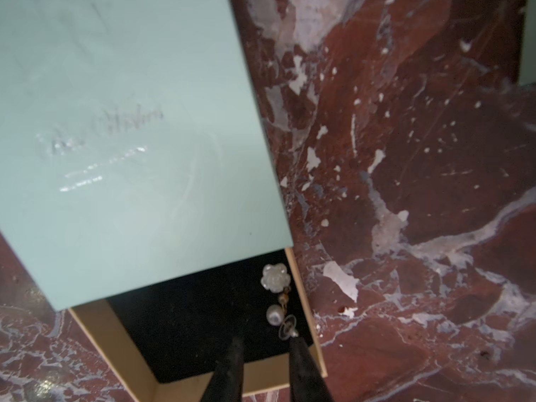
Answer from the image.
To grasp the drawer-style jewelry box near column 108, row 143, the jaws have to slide left.
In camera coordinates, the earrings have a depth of 10 cm.
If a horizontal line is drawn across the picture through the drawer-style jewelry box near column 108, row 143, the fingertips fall below it.
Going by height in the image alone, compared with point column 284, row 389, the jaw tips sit higher.
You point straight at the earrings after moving 0 cm to the right and 2 cm up.
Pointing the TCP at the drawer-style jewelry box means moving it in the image up.
